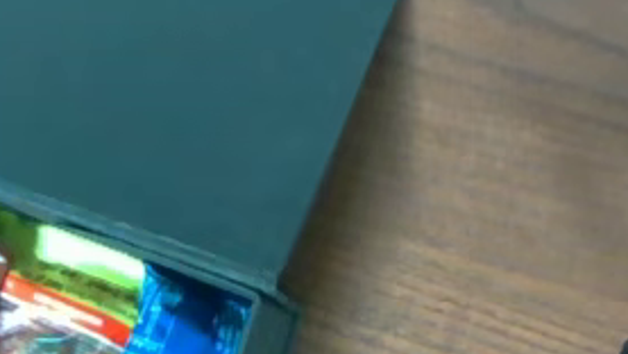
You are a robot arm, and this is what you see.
Could you estimate how far the spot at pixel column 617, row 1 is from the camera? Measure in centimetres.
Answer:
Approx. 32.3 cm
Measure how far the spot at pixel column 354, row 214 and the spot at pixel column 41, row 30 are from each other. Measure in centimetres.
Answer:
Approx. 15.2 cm
Roughly how far is the spot at pixel column 397, row 321 from the spot at pixel column 216, row 39 in the actual scene? Measure in centimetres.
Answer:
Approx. 13.5 cm
Checking: how far is the spot at pixel column 41, row 30 from my camera right now? Measure in centimetres.
Answer:
Approx. 29.5 cm
